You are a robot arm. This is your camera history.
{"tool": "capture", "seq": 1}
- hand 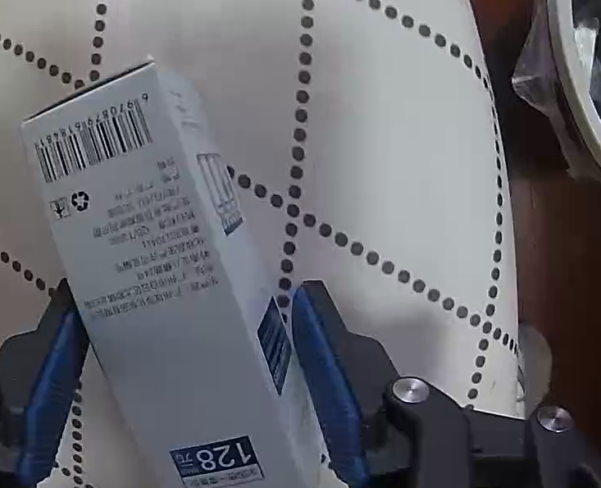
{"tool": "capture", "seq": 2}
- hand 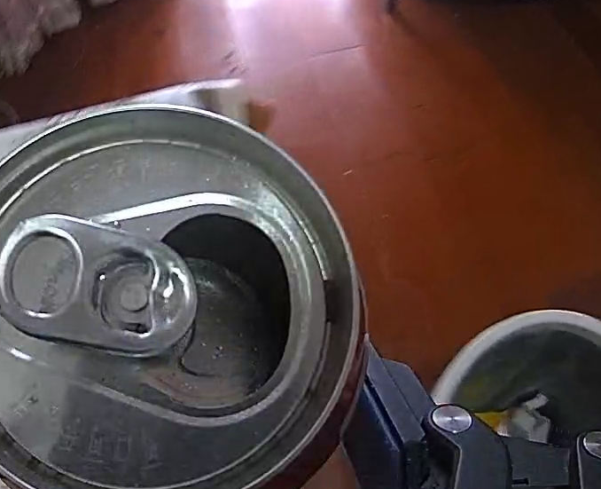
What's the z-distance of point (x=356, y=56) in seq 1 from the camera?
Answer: The camera sees point (x=356, y=56) in seq 1 at a depth of 12.4 centimetres.
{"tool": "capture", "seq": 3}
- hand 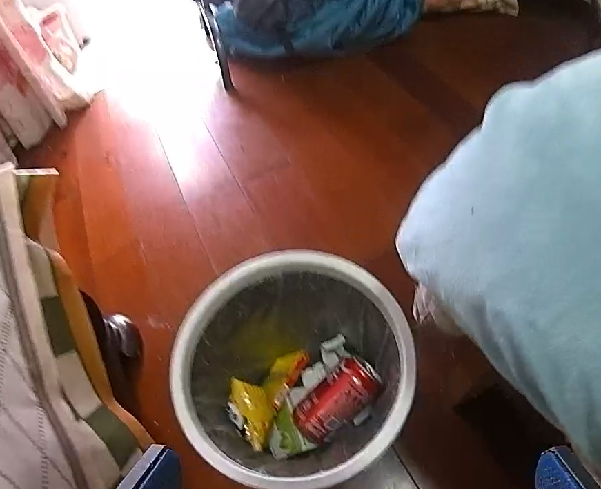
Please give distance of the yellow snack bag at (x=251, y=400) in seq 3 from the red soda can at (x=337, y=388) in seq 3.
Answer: A straight line from the yellow snack bag at (x=251, y=400) in seq 3 to the red soda can at (x=337, y=388) in seq 3 would be 10.4 centimetres long.
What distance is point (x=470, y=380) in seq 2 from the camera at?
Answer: Point (x=470, y=380) in seq 2 sits 50.8 centimetres from the camera.
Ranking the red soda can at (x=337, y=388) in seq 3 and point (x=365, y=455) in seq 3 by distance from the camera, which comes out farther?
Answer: Between the red soda can at (x=337, y=388) in seq 3 and point (x=365, y=455) in seq 3, the one lying at greater depth is the red soda can at (x=337, y=388) in seq 3.
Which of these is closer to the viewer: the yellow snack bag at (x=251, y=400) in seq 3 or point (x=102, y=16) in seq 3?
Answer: Looking at the yellow snack bag at (x=251, y=400) in seq 3 and point (x=102, y=16) in seq 3, the camera sits closer to the yellow snack bag at (x=251, y=400) in seq 3.
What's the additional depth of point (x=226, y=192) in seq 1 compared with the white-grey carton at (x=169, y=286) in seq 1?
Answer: The distance from the camera to point (x=226, y=192) in seq 1 exceeds that to the white-grey carton at (x=169, y=286) in seq 1 by 2.1 centimetres.
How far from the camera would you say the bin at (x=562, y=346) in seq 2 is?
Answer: The bin at (x=562, y=346) in seq 2 appears at a camera distance of 52.1 centimetres.
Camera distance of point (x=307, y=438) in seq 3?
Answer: From the lens, point (x=307, y=438) in seq 3 is about 50.6 centimetres away.
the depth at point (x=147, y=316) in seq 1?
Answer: The distance between the lens and point (x=147, y=316) in seq 1 is 10.0 centimetres.
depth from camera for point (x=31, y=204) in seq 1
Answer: The distance between the camera and point (x=31, y=204) in seq 1 comes out to 13.2 centimetres.
